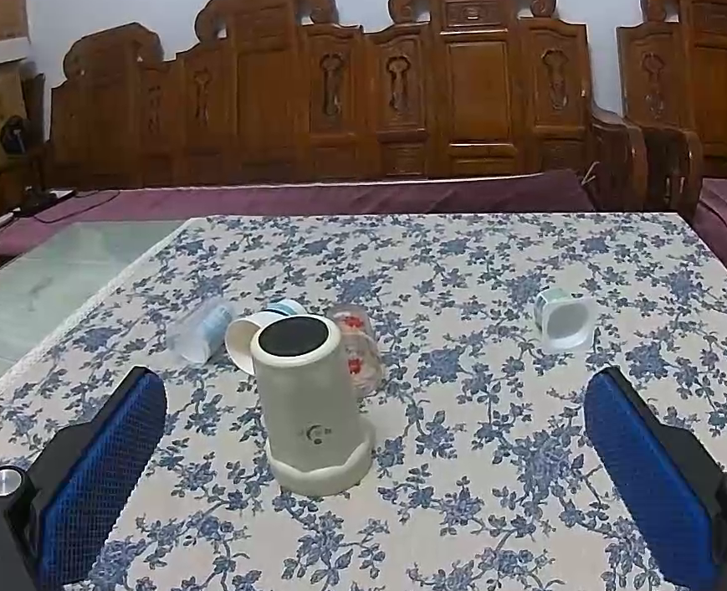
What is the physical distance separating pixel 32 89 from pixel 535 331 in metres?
2.359

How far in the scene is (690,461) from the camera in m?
0.076

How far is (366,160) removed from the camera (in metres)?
1.582

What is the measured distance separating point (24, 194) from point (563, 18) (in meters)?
2.126

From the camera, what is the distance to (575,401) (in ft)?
1.541

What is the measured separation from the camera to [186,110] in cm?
170.1

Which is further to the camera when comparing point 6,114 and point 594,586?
point 6,114

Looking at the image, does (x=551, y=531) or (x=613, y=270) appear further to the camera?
(x=613, y=270)

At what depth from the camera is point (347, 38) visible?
149.6 cm

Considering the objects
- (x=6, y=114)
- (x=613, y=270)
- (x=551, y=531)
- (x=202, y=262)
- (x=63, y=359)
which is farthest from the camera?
(x=6, y=114)

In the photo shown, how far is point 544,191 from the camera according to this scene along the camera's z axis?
4.327 feet

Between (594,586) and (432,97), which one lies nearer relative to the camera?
(594,586)

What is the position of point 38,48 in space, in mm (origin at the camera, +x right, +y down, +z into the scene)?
(-1514, -1075, 1815)

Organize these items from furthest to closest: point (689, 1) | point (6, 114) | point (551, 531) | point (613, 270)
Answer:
1. point (6, 114)
2. point (689, 1)
3. point (613, 270)
4. point (551, 531)

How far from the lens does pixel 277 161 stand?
1.663 metres

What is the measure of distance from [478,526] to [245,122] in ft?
5.185

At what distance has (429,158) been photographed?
60.22 inches

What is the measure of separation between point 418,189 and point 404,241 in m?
0.625

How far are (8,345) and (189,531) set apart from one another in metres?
0.495

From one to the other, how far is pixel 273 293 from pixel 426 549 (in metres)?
0.459

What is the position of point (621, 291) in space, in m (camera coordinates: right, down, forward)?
(0.344, 0.003, 0.631)

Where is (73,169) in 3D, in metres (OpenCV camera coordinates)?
(-1.242, -0.499, 1.897)

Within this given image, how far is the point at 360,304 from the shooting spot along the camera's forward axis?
2.245ft
